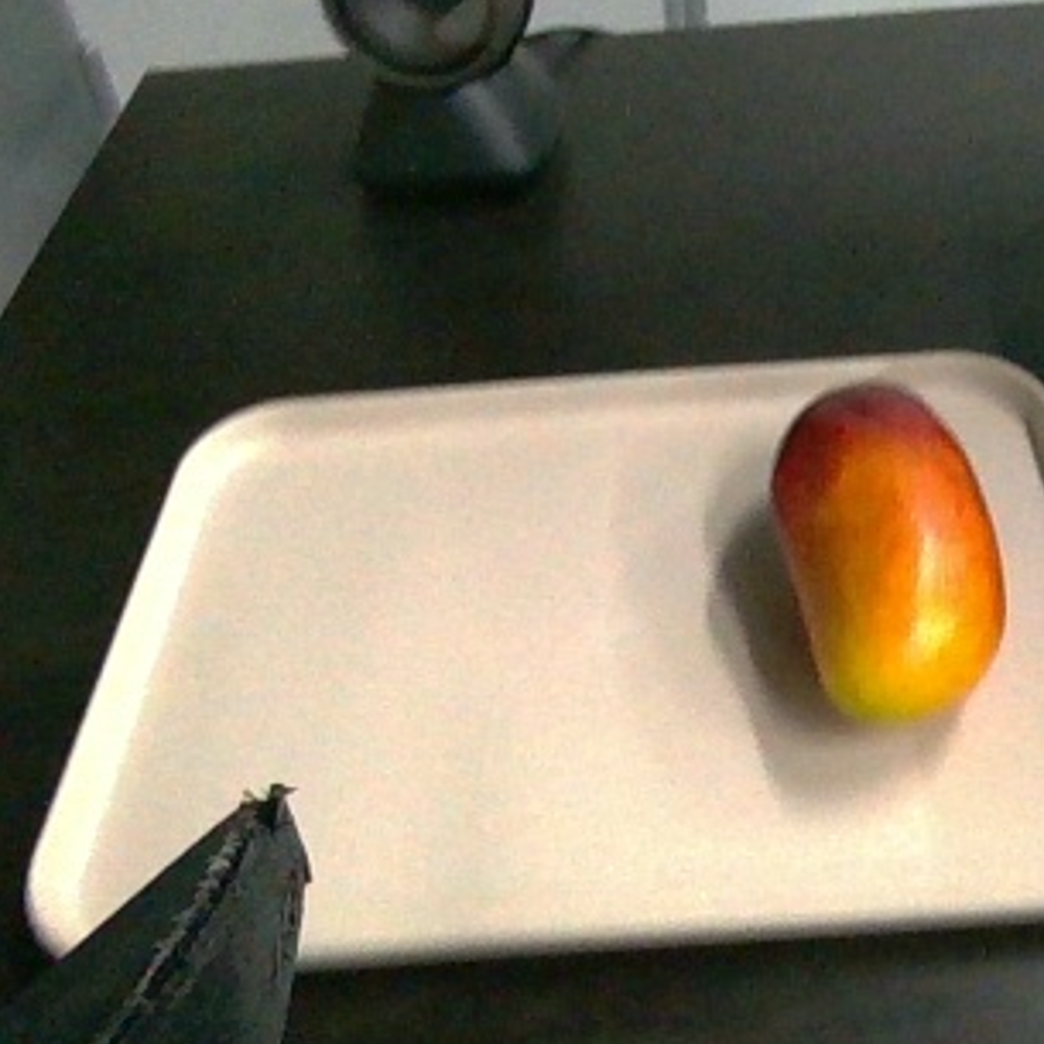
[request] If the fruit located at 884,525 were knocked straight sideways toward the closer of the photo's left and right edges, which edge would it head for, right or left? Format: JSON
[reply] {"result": "right"}
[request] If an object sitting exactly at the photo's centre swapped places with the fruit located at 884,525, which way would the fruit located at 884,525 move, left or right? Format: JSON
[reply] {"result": "left"}
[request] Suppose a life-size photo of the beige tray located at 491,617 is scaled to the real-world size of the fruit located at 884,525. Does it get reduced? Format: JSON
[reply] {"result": "yes"}
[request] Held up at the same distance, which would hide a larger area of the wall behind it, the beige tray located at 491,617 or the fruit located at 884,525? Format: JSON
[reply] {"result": "the beige tray"}
